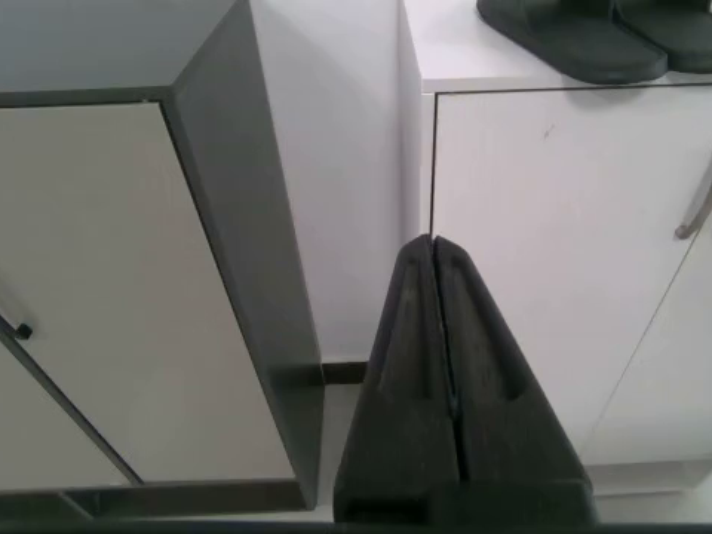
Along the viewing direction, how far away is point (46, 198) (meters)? 0.377 metres
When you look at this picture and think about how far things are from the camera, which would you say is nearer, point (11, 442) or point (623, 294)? point (623, 294)
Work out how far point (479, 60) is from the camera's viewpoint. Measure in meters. 0.327 metres
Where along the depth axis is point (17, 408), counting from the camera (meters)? 0.581 metres
